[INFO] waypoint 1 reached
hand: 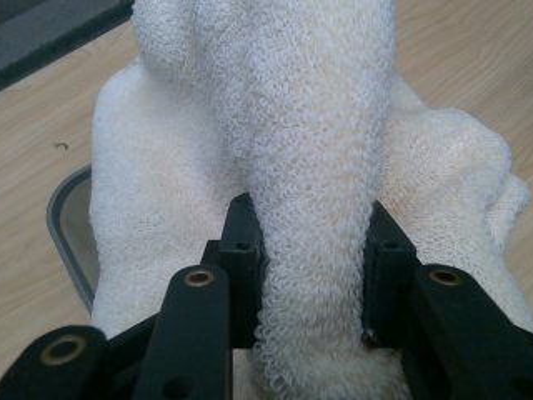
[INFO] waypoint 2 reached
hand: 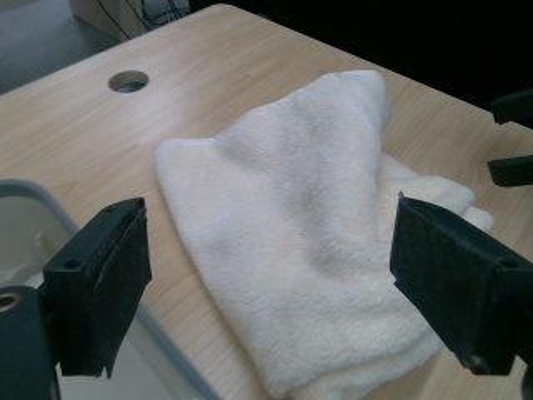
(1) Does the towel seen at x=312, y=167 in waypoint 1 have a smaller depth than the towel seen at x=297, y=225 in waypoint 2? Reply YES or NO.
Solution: YES.
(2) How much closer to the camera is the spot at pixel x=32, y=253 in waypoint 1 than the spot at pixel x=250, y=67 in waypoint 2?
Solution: 103 millimeters.
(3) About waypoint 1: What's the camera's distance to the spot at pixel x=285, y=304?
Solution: 82 millimeters.
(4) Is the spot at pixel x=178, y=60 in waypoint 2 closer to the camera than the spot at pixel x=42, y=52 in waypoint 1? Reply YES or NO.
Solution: YES.
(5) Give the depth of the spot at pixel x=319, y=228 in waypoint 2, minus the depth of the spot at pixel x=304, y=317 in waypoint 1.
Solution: 171 millimeters.
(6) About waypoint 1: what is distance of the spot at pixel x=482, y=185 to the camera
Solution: 118 millimeters.
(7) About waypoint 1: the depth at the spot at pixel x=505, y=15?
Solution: 458 millimeters.
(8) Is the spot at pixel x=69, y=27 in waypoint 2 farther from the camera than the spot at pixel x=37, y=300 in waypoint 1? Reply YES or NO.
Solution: YES.
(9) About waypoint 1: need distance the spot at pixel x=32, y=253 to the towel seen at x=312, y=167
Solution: 373 millimeters.
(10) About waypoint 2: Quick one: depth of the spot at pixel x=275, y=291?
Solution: 239 millimeters.
